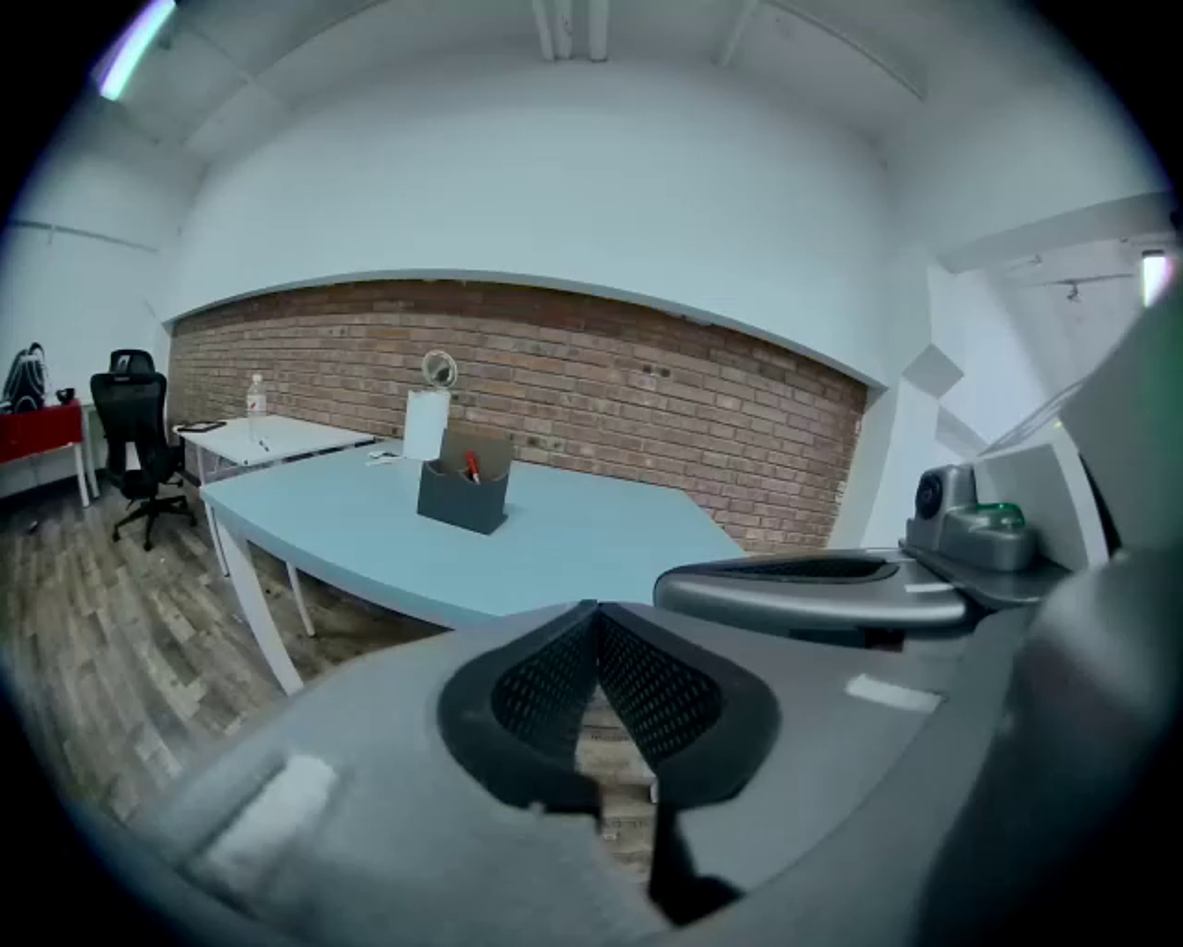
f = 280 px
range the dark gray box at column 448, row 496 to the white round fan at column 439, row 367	61.1 cm.
